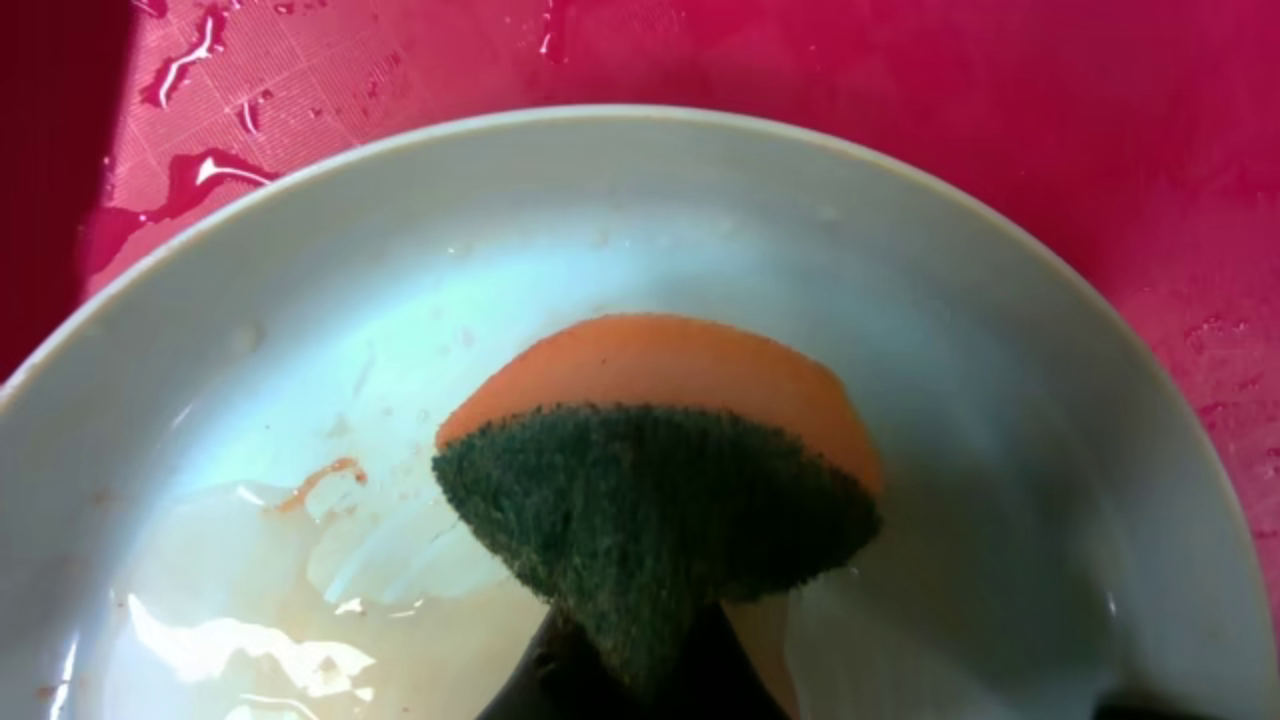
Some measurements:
- the sponge grip opening: 0.052 metres
